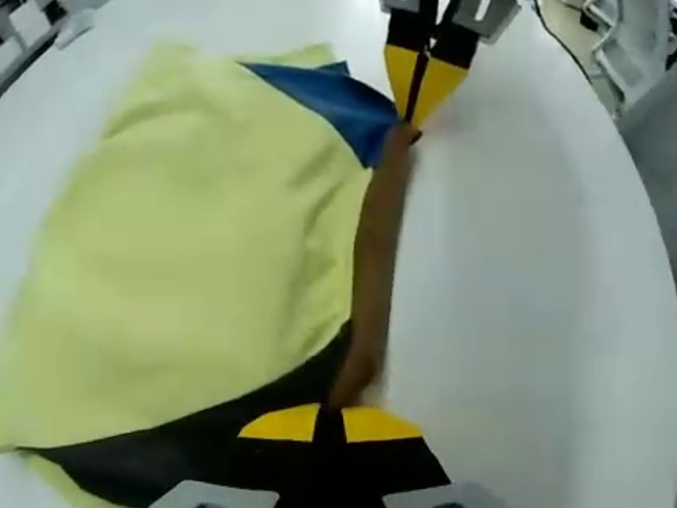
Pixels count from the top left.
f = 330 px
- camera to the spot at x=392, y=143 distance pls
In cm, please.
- About 17.4 centimeters.
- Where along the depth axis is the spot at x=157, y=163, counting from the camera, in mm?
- It's 172 millimeters away.
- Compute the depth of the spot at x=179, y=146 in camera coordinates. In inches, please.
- That's 6.9 inches.
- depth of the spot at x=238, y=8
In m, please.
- The camera is 0.343 meters from the spot at x=238, y=8.
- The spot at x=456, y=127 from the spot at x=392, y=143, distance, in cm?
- 5.4 centimeters
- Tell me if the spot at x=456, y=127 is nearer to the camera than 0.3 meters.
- yes
